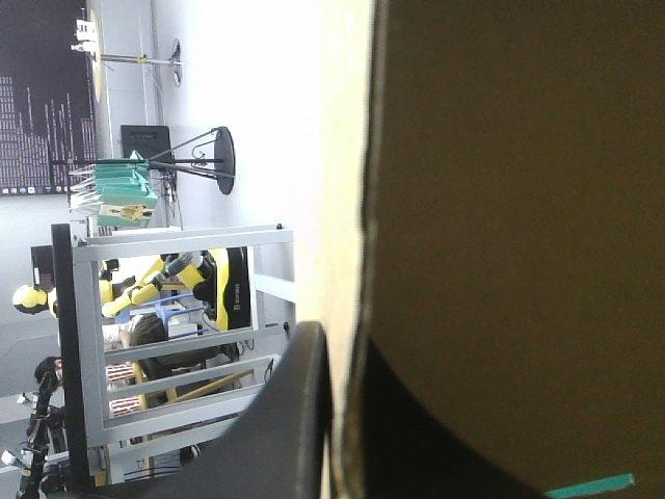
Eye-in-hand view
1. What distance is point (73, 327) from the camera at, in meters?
roughly 1.174 m
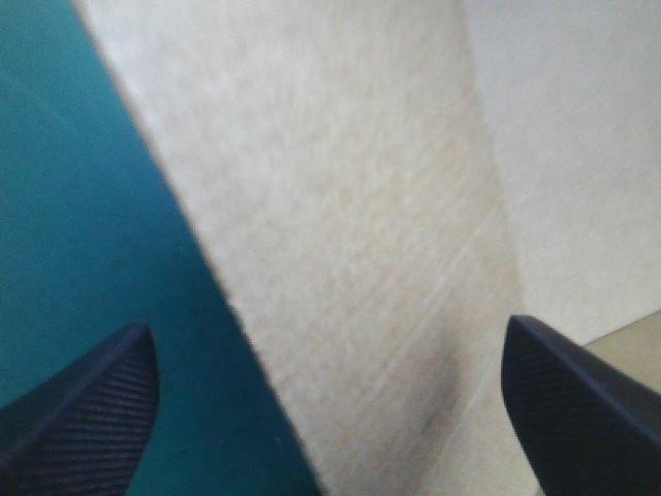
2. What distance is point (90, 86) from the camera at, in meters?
roughly 0.190 m
